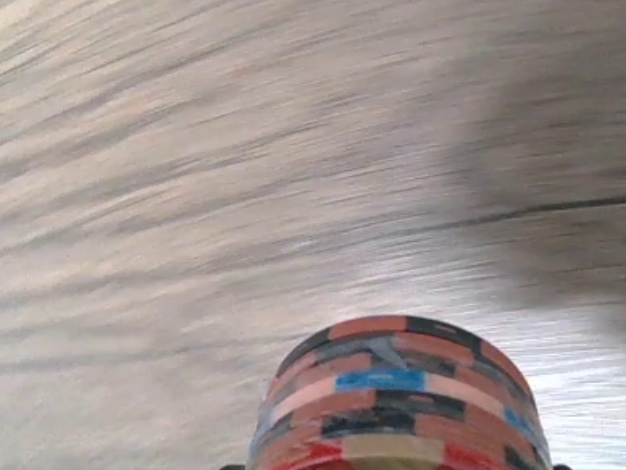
Q1. How far away from the viewer does pixel (110, 197) sit?
A1. The depth is 0.176 metres.

Q2. How far away from the viewer does pixel (368, 453) sit?
A2. The depth is 0.061 metres.

Q3. How far away from the viewer does pixel (507, 247) sit?
A3. The depth is 0.123 metres.

Q4. How far away from the viewer does pixel (257, 23) sit?
A4. The depth is 0.142 metres.

Q5. How far away from the viewer does pixel (181, 260) sit?
A5. The depth is 0.168 metres.

Q6. How far away from the viewer does pixel (0, 341) sit?
A6. The depth is 0.217 metres.

